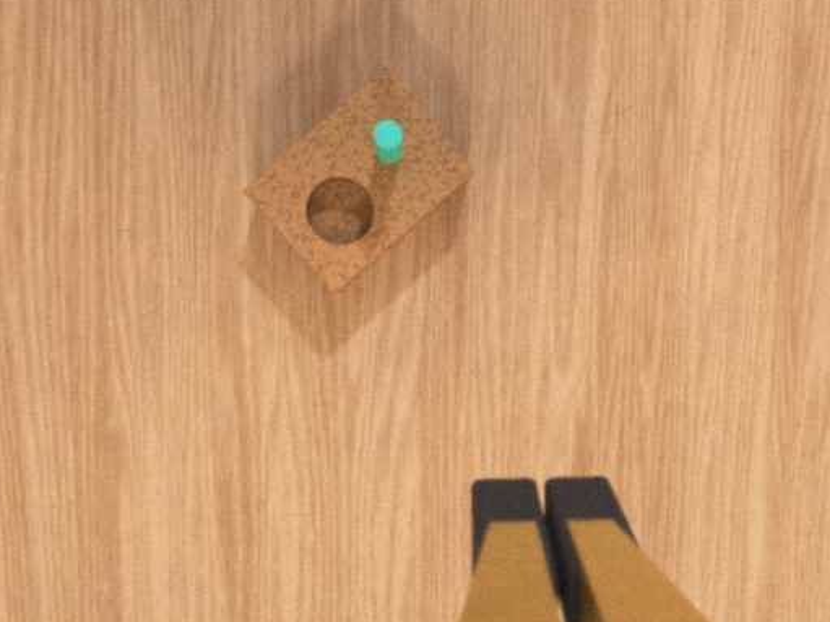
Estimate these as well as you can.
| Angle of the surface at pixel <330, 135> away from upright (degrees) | 90 |
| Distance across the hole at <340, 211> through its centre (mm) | 23 |
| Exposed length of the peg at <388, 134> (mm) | 36 |
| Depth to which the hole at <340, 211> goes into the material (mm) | 13 |
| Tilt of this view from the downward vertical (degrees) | 3 |
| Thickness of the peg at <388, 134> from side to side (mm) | 8 |
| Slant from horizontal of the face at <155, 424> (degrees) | 0 |
